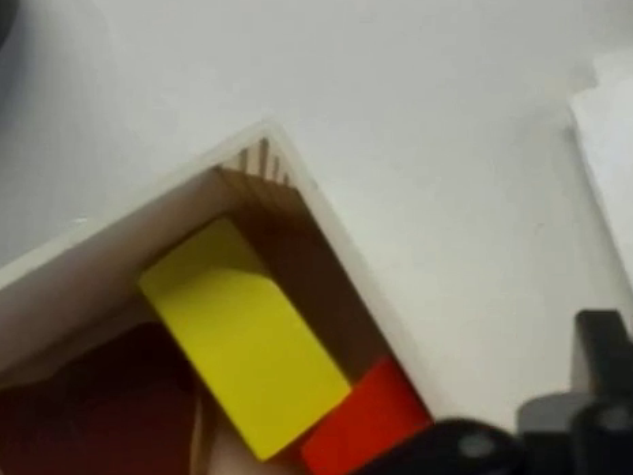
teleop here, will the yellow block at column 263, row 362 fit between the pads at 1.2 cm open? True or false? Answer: false
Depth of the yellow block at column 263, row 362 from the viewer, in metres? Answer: Looks like 0.256 m.
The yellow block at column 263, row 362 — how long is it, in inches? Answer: I make the yellow block at column 263, row 362 about 2.3 in.
